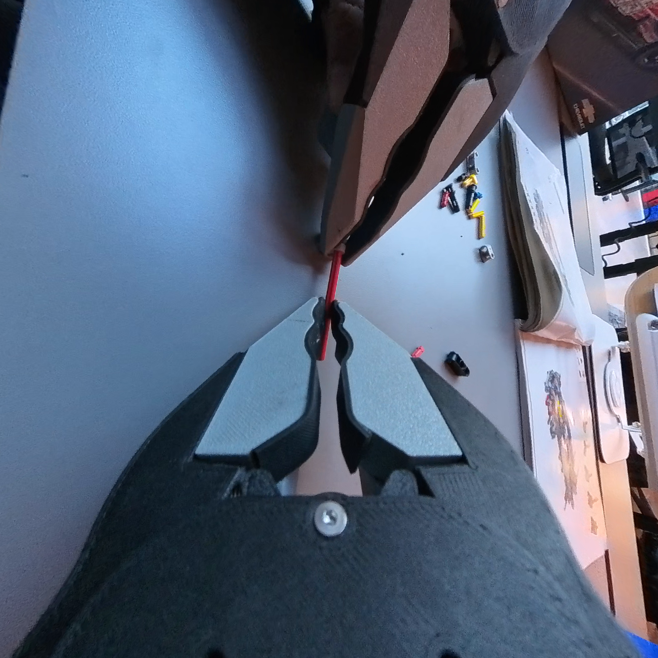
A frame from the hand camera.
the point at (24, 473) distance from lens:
8.5 centimeters.
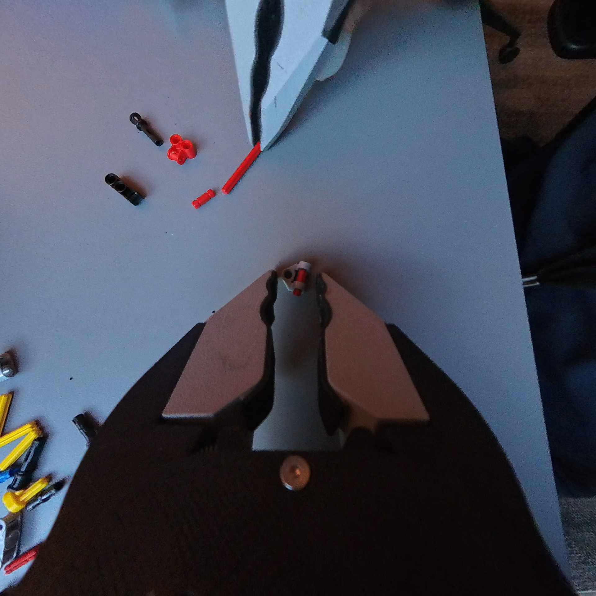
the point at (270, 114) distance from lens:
14.6 centimeters.
